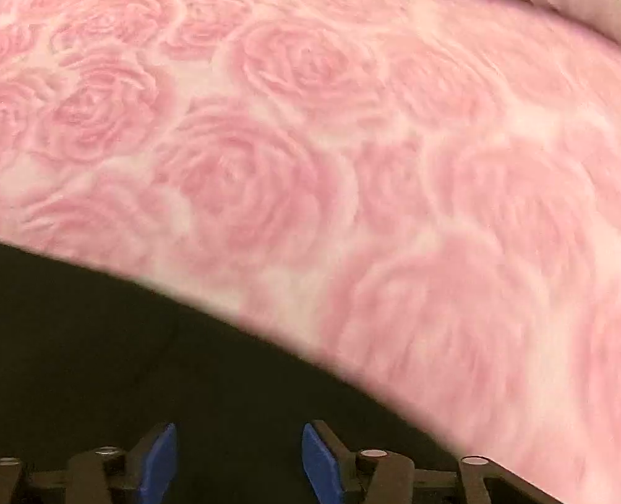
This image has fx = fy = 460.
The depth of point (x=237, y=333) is 8.2 inches.
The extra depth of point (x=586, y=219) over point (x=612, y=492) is 3.9 inches.
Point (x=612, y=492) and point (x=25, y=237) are 14.4 inches apart.
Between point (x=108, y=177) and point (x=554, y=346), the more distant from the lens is point (x=108, y=177).
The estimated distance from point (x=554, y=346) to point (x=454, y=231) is 3.4 inches.
